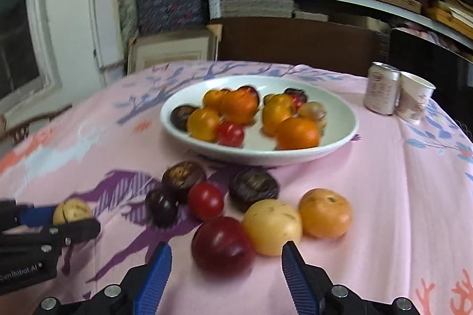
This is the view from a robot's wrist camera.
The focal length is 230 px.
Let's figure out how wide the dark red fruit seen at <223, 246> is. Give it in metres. Roughly 0.04 metres.
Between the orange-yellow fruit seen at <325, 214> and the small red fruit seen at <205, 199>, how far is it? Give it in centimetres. They're about 9 centimetres apart.
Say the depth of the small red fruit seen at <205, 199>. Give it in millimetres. Estimated at 174 millimetres.
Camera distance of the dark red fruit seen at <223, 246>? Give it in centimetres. It's 13 centimetres away.
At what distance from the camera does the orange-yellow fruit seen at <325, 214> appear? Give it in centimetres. Looks like 15 centimetres.
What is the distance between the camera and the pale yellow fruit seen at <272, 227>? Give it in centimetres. Around 15 centimetres.
